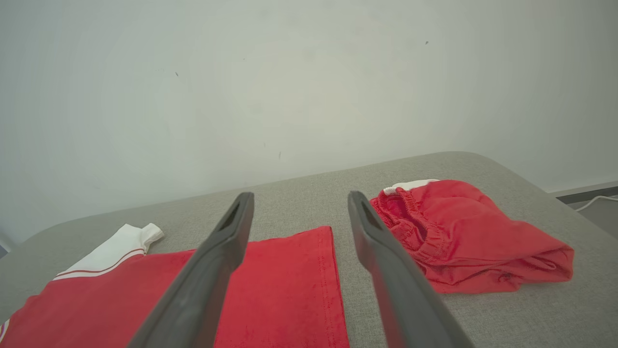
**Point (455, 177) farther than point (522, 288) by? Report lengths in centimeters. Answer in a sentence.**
Along the viewing axis, point (455, 177) lies beyond point (522, 288) by 18.4 cm.

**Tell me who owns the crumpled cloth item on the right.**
The photo doesn't show who owns it, so I can't tell.

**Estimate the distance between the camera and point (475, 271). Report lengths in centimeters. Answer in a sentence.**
The depth of point (475, 271) is 22.1 cm.

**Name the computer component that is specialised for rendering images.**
The graphics processing unit (GPU)

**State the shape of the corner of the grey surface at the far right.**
Rounded

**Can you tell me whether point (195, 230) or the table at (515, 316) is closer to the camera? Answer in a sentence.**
In this photo, of point (195, 230) and the table at (515, 316), the one closer to the camera is the table at (515, 316).

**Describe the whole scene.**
Two dark gripper fingers reach over a grey surface that stands in front of a plain pale wall. A red and white fabric item is spread out on the left, and a crumpled red cloth item lies on the right.

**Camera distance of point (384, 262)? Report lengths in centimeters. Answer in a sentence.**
The depth of point (384, 262) is 7.2 cm.

